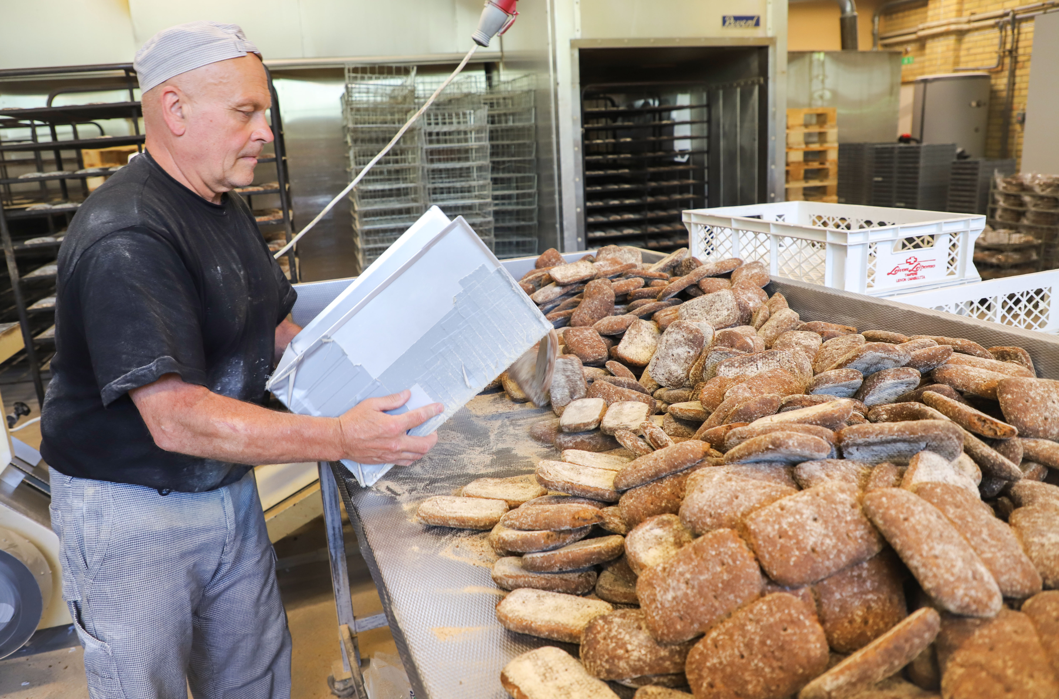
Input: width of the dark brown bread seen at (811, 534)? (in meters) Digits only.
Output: 0.09
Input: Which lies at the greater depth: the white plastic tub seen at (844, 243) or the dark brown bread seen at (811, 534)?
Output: white plastic tub
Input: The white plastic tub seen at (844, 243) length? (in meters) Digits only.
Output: 0.60
